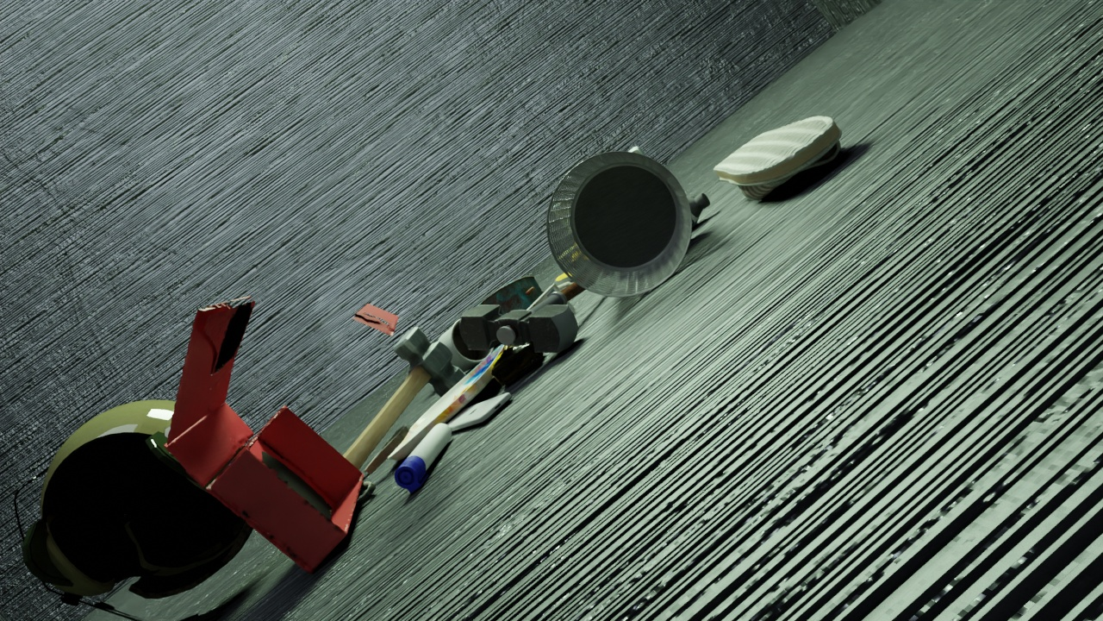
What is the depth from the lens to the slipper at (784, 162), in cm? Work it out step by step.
Edge pixels: (720, 179), (831, 117)
True span parallel to the image plane ≈ 14.3 cm
Apparent span = √((831 - 720)² + (179 - 117)²) = 127 px
Focal length ≈ 790 px
Distance = focal length · true span / apparent span = 790 · 14.3 / 127 = 89.0 cm
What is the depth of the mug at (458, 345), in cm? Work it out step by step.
Edge pixels: (445, 330), (475, 365)
True span parallel to the image plane ≈ 8.1 cm
Apparent span = √((475 - 445)² + (365 - 330)²) = 46 px
Distance = focal length · true span / apparent span = 790 · 8.1 / 46 = 139.1 cm
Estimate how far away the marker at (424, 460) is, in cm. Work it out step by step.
Edge pixels: (450, 428), (399, 486)
True span parallel to the image plane ≈ 8.1 cm
Apparent span = √((450 - 399)² + (486 - 428)²) = 77 px
Distance = focal length · true span / apparent span = 790 · 8.1 / 77 = 83.1 cm
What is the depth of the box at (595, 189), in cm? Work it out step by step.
Edge pixels: (547, 209), (655, 208)
True span parallel to the image plane ≈ 19.7 cm
Apparent span = √((655 - 547)² + (209 - 208)²) = 108 px
Distance = focal length · true span / apparent span = 790 · 19.7 / 108 = 144.1 cm
